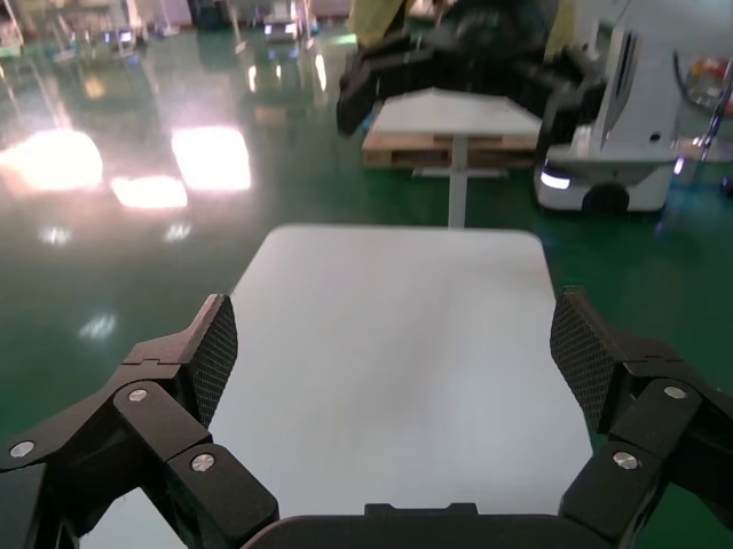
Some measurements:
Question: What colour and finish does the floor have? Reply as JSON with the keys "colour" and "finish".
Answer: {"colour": "green", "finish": "shiny"}

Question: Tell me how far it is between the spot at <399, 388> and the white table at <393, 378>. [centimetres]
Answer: 1.9

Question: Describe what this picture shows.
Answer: A black two-fingered gripper points toward a bare white tabletop, with another white table, a robot base and bright reflections on a shiny green floor in the background.

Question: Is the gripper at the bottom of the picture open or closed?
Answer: Open

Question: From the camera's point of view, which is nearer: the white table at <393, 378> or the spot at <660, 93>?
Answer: white table at <393, 378>

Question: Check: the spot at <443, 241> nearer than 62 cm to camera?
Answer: nope

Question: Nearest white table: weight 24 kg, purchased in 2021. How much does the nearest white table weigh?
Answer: 24 kg

